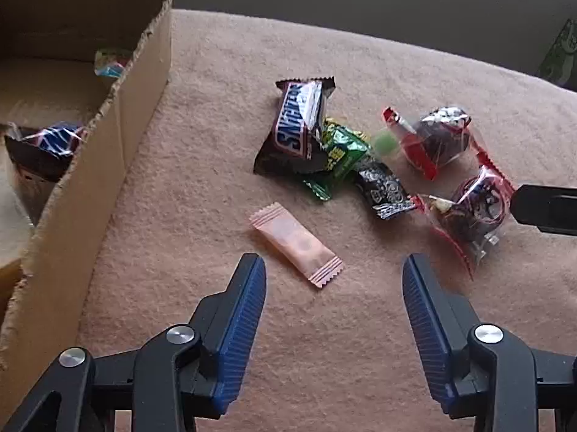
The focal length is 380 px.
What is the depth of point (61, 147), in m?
0.13
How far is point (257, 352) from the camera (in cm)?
13.9
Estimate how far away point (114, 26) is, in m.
0.21
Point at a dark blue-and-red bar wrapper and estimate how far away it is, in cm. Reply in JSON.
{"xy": [48, 141], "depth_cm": 12.6}
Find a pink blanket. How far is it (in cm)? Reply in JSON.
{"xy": [342, 401], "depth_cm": 13.3}
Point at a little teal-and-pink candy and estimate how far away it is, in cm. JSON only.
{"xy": [112, 62], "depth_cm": 19.4}
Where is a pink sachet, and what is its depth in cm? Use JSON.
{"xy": [296, 242], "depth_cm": 18.1}
